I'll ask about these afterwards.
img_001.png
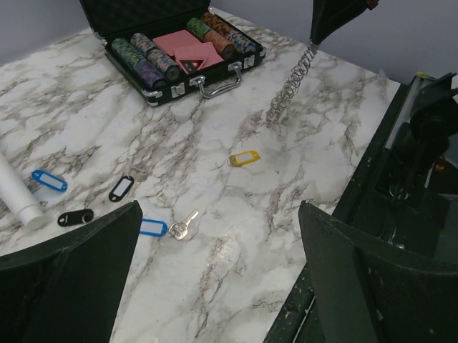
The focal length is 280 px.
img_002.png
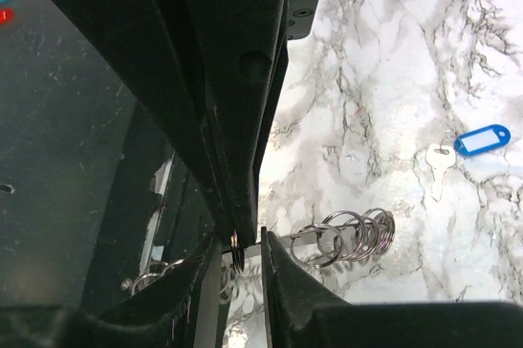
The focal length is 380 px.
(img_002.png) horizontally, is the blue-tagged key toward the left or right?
right
